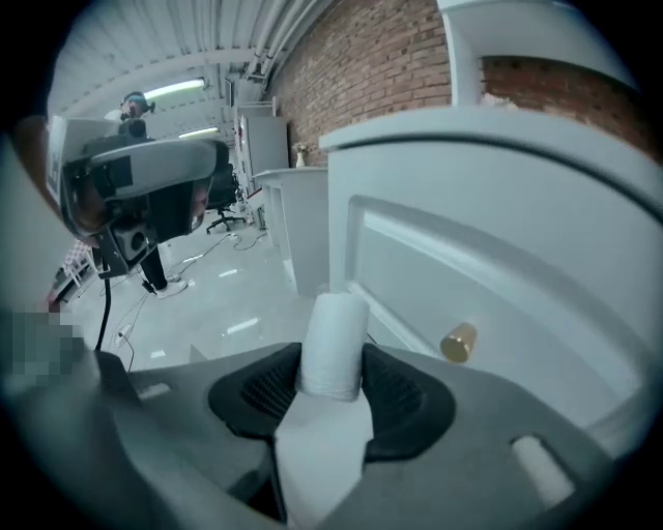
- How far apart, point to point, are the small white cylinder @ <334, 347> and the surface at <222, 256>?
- ~5.6 ft
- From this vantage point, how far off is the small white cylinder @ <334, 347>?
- ~0.3 ft
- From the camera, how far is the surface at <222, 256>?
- ~4.6 ft
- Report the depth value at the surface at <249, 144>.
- ~5.1 ft
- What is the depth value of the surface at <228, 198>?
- ~6.6 ft
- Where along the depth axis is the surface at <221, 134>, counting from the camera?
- ~13.1 ft
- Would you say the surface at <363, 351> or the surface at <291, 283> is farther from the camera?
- the surface at <291, 283>
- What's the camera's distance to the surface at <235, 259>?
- ~4.4 ft
